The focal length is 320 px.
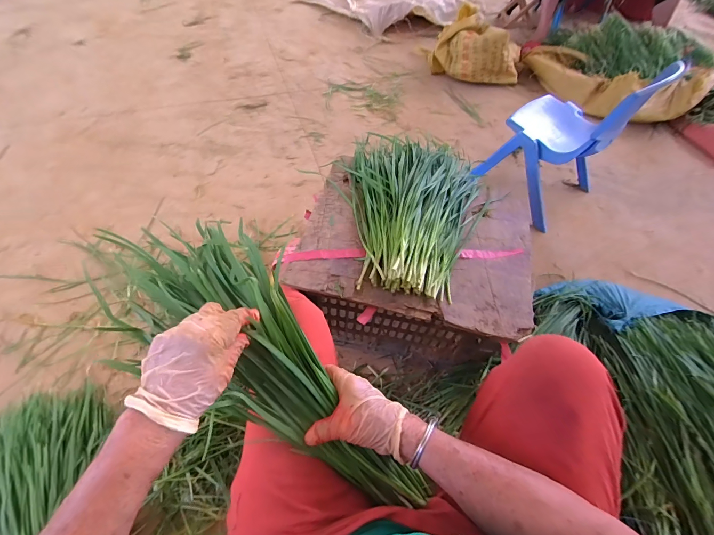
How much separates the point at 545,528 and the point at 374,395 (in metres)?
0.204

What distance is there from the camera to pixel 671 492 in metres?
0.663

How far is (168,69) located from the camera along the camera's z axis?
153.0cm

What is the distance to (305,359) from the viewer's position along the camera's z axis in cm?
41.1

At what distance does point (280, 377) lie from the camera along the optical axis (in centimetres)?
40.7

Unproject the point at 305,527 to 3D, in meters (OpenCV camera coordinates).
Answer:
(-0.058, 0.296, 0.369)

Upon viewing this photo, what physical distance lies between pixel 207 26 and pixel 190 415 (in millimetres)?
2210

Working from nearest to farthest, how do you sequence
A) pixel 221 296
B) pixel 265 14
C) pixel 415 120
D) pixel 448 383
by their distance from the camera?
pixel 221 296, pixel 448 383, pixel 415 120, pixel 265 14

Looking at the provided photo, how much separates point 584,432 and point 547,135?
3.469ft

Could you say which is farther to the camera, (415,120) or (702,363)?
(415,120)

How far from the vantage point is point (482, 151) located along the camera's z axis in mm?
1380

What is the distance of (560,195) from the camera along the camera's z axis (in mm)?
1213

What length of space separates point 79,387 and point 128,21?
1984 mm

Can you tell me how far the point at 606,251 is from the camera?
112.1 centimetres

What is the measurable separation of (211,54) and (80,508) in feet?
6.406

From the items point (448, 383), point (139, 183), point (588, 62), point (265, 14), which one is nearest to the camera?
point (448, 383)

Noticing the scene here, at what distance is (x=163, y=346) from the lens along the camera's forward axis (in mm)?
325

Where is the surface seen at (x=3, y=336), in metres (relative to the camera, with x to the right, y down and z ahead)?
(-0.901, 0.176, 0.828)

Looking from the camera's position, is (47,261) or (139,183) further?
(139,183)

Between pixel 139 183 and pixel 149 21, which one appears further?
pixel 149 21

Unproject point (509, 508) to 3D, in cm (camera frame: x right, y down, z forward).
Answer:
(15.0, 23.7, 31.9)

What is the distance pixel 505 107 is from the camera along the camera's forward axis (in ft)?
4.919

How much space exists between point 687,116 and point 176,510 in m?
2.566
